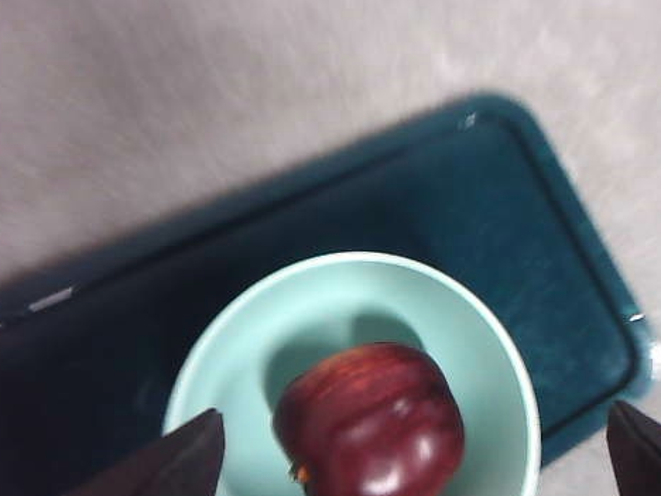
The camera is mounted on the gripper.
The distance from the fingertips to the plum is 3.6 inches.
